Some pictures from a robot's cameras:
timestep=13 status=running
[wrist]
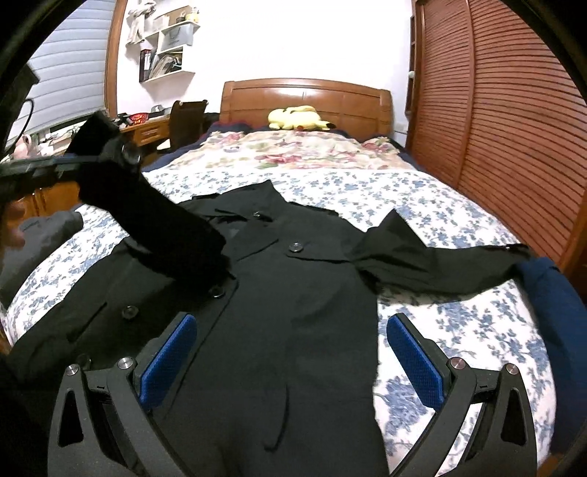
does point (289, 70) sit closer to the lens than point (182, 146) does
No
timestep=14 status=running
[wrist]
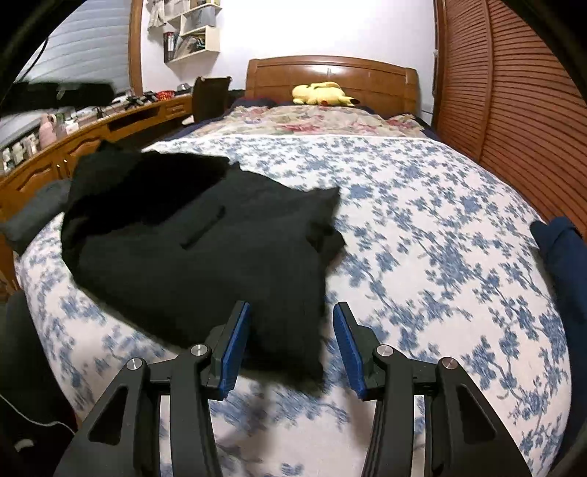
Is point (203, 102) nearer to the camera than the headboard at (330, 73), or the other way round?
Point (203, 102)
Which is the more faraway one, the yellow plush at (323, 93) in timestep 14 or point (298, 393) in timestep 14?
The yellow plush at (323, 93) in timestep 14
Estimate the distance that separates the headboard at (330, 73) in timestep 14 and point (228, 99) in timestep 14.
Approx. 0.84m
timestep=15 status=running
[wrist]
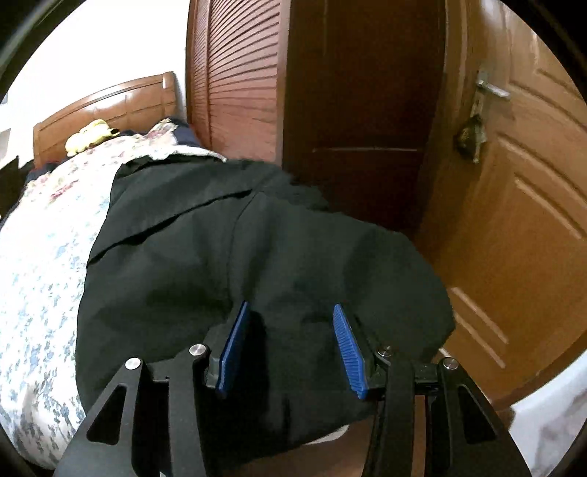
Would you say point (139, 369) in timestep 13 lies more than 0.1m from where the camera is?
No
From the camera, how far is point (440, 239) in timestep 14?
Approx. 0.29m
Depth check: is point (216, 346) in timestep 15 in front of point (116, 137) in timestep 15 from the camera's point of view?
Yes
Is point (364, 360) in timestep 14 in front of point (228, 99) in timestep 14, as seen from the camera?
Yes
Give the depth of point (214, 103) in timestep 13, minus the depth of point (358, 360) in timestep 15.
1.68m
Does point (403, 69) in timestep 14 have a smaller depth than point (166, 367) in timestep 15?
No
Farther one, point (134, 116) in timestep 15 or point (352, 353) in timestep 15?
Point (134, 116) in timestep 15
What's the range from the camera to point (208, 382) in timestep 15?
Approx. 0.06m
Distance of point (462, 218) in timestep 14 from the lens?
Approx. 0.33m
